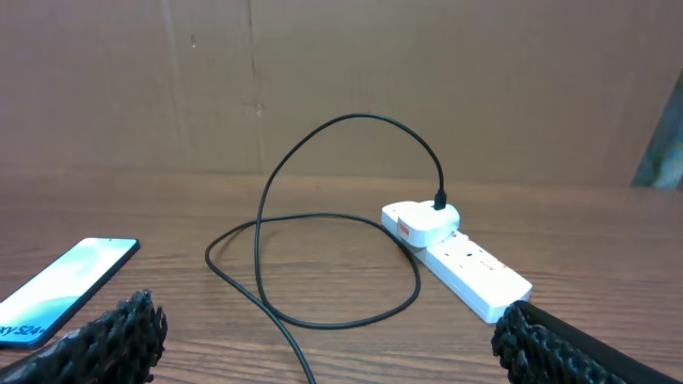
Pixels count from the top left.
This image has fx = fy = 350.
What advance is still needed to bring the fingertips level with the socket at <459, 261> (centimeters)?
23.3 centimeters.
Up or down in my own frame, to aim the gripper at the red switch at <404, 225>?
Down.
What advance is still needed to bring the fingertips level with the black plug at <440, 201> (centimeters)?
28.5 centimeters.
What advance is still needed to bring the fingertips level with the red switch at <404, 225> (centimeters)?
27.3 centimeters.
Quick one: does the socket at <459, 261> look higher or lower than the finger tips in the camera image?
Higher.
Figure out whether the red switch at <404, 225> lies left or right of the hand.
Right.
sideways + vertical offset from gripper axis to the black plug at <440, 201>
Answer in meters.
0.115 meters to the right; 0.104 meters down.
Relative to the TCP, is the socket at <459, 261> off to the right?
Yes.
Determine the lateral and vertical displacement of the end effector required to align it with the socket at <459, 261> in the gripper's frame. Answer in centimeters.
12.8 centimeters to the right; 15.1 centimeters down.
